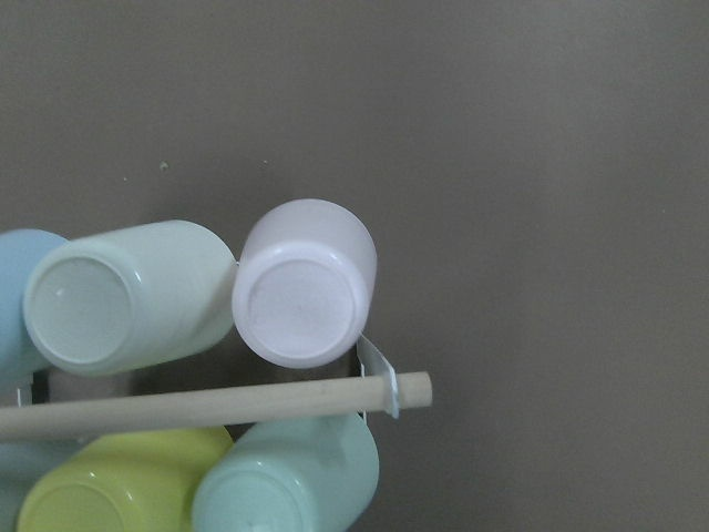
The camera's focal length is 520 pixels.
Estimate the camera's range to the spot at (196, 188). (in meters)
0.369
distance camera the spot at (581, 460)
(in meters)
0.388
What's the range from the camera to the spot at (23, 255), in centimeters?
24.6
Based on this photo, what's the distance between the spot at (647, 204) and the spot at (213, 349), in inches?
13.7
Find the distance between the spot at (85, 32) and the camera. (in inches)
14.4
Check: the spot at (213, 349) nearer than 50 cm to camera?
Yep.
